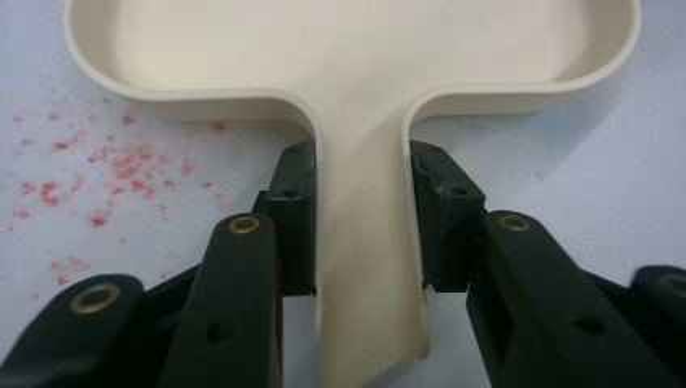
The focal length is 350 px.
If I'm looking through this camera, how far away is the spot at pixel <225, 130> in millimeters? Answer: 123
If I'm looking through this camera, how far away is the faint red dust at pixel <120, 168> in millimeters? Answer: 120
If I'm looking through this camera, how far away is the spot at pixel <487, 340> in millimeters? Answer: 69
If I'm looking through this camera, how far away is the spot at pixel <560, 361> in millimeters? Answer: 45
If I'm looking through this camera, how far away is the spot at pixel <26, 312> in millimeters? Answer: 111
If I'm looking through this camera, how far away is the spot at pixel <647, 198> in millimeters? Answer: 119
